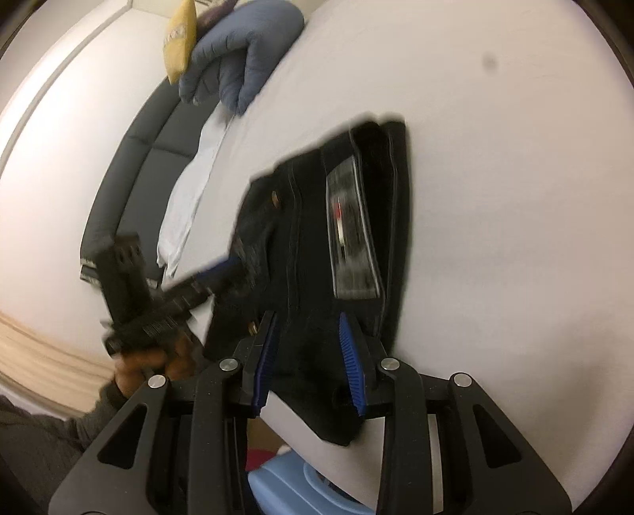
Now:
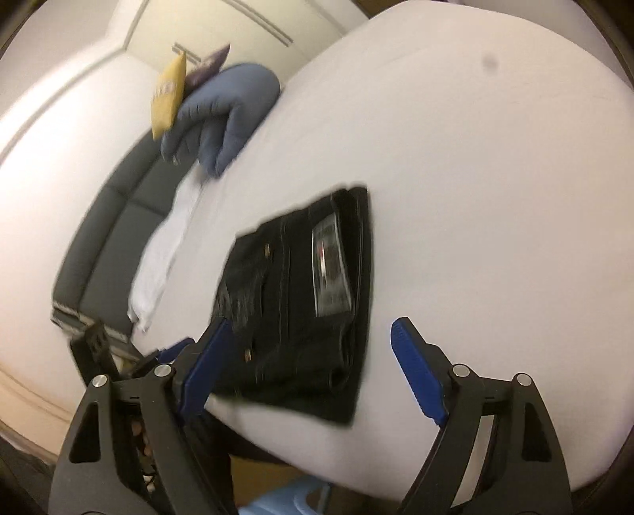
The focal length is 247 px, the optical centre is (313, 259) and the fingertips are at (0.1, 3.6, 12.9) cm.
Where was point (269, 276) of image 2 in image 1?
[277, 231]
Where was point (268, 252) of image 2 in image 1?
[276, 201]
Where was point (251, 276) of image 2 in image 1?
[260, 230]
